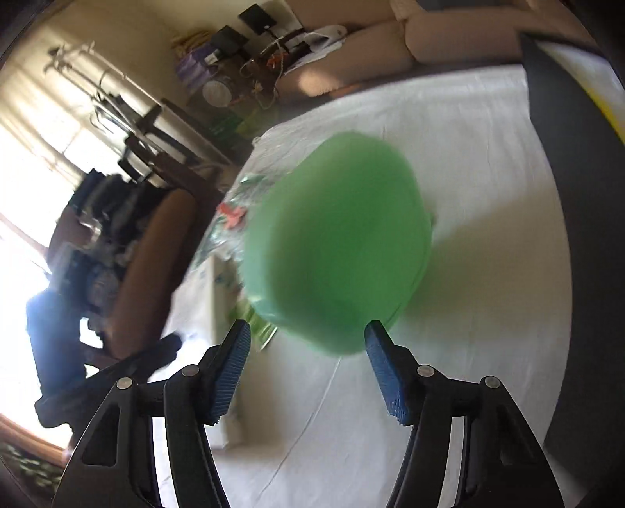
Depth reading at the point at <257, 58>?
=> 779 mm.
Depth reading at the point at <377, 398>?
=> 152 mm.
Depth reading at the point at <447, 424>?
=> 46 mm.
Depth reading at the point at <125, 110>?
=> 800 mm.
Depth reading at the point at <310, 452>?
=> 154 mm.
